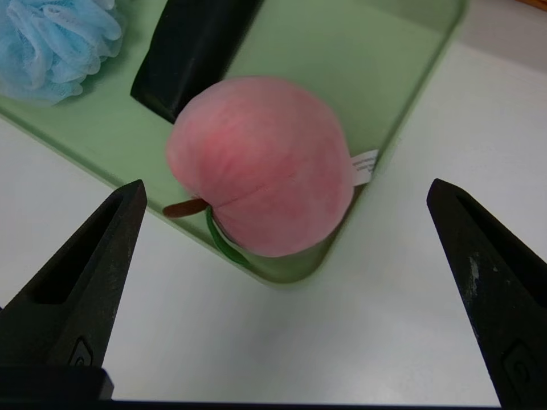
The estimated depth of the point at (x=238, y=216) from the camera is 20.9 cm.
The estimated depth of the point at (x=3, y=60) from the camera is 23.6 cm.
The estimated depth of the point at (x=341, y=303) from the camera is 26.3 cm.
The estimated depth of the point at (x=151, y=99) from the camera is 28.6 cm.
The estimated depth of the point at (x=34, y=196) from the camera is 31.6 cm.
